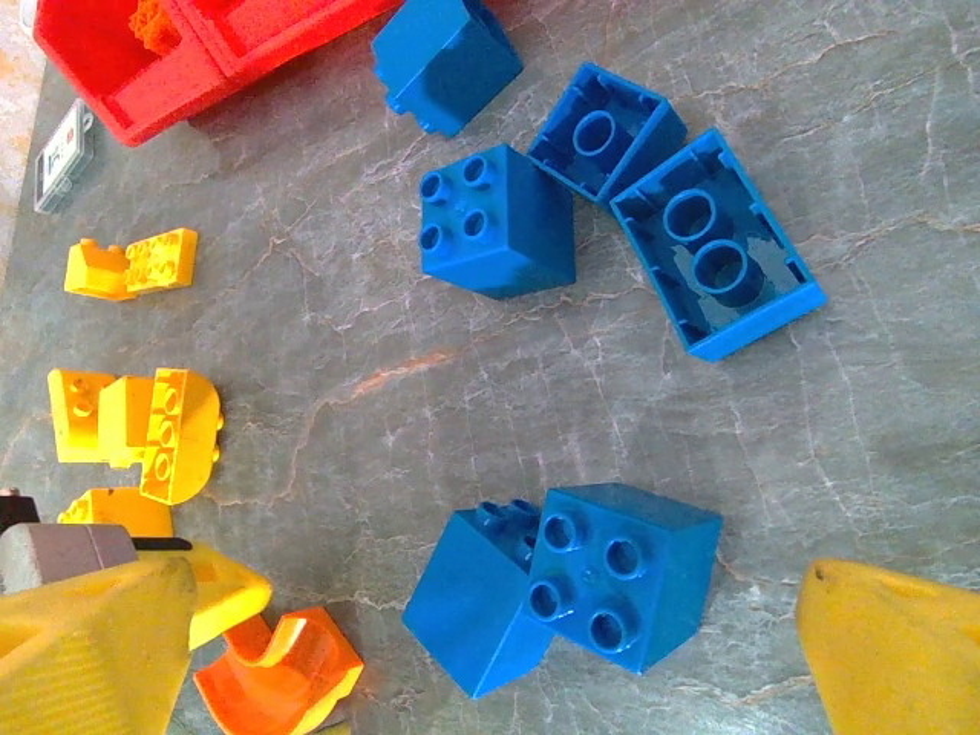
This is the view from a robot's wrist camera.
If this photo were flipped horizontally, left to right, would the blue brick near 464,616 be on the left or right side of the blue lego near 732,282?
right

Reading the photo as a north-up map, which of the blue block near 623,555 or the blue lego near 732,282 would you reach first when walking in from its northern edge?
the blue lego

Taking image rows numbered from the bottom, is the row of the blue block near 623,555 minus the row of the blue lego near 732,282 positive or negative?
negative

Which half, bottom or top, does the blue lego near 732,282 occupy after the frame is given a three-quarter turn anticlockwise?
bottom

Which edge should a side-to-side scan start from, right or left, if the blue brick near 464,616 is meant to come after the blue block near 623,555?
right

